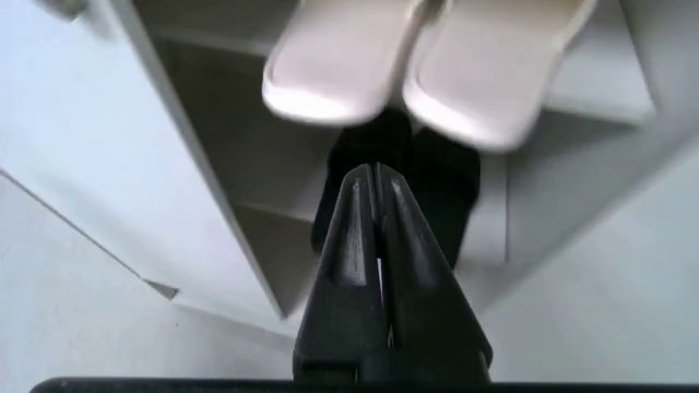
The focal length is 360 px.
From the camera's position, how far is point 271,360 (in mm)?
683

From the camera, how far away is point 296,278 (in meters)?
0.65

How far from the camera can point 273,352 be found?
0.69 metres
